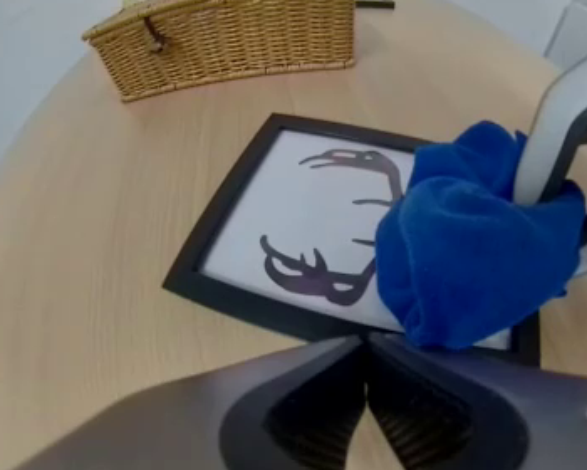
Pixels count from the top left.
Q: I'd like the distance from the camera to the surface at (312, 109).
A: about 21.7 cm
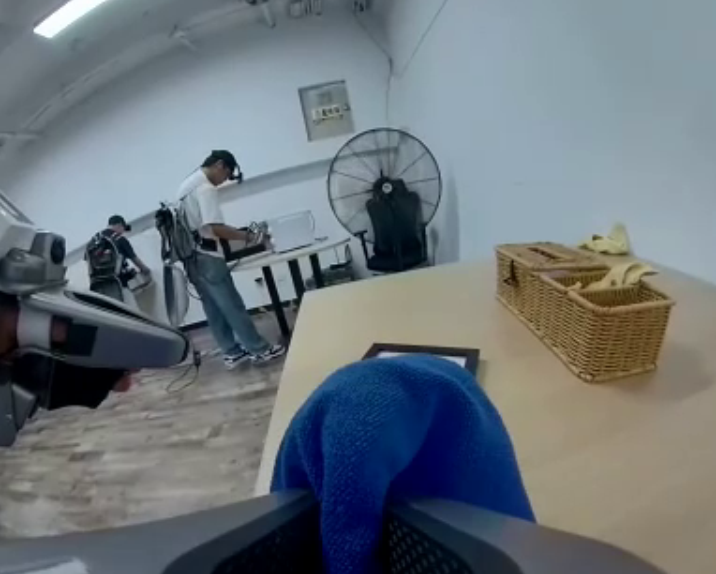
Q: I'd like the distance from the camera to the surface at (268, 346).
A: about 209.1 cm
